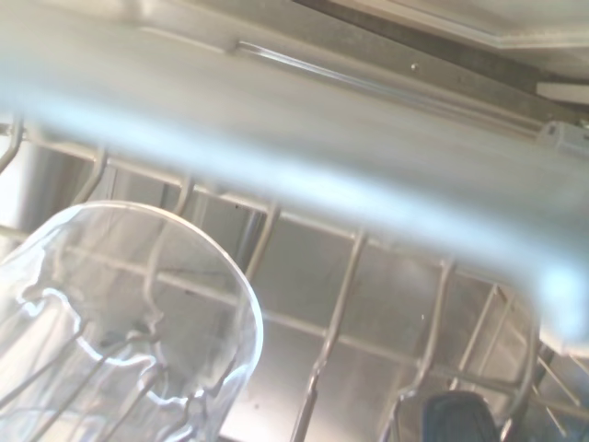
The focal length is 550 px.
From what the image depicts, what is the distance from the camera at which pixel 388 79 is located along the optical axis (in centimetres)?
36.1

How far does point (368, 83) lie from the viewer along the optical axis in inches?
13.96

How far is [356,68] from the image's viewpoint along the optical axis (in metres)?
0.35

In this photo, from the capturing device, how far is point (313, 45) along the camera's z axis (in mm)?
338

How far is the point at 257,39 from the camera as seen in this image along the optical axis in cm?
31.8

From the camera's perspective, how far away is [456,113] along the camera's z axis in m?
0.40

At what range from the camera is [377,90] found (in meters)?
0.36

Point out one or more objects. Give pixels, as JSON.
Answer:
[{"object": "overturned clear glass", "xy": [123, 322]}]
